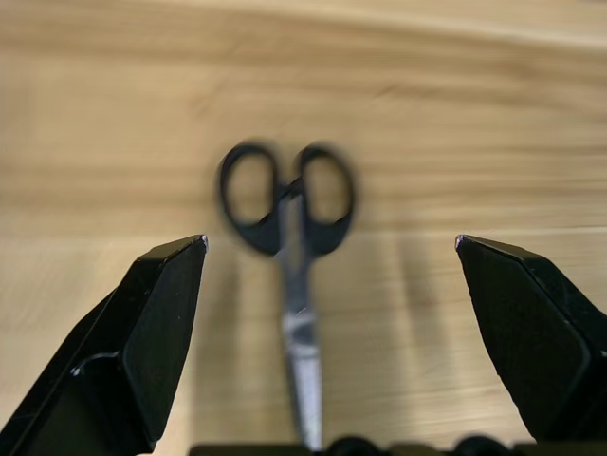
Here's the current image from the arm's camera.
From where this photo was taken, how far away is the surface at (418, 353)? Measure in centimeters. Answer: 15.9 centimeters
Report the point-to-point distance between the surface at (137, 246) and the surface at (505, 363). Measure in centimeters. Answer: 13.4 centimeters
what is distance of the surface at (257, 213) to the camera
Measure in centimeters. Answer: 16.7 centimeters
